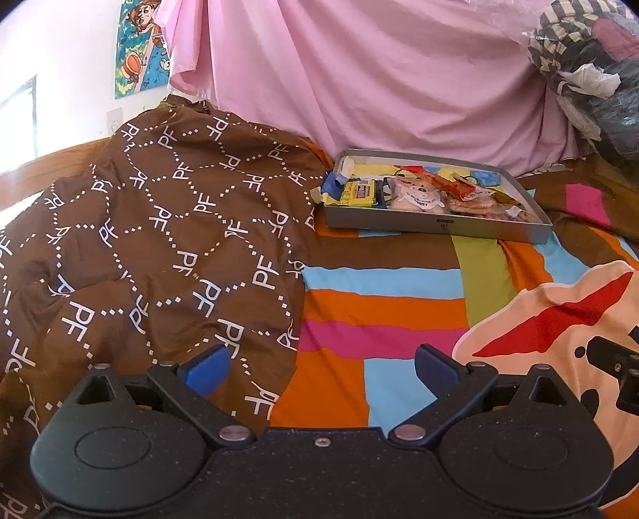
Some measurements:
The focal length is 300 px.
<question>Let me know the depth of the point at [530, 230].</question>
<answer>35.3 cm.</answer>
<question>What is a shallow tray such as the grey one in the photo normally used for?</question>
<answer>It is normally used for holding or carrying items.</answer>
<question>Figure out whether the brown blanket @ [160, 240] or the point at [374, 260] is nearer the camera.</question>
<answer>The brown blanket @ [160, 240].</answer>
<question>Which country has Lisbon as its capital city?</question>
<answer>Portugal</answer>
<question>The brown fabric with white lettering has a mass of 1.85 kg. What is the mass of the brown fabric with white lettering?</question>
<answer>The brown fabric with white lettering has a mass of 1.85 kg.</answer>
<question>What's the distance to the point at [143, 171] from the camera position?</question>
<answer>33.7 cm.</answer>
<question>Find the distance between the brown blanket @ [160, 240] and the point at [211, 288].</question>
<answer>10.0 cm.</answer>
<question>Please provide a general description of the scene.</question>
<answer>The scene shows a bed or similar surface covered with brown and multicoloured patterned fabric, with a grey tray of small packaged items resting on it. Pink fabric hangs behind the tray, and a colourful picture is fixed to the pale wall at the upper left. A dark gripper occupies the bottom of the view.</answer>
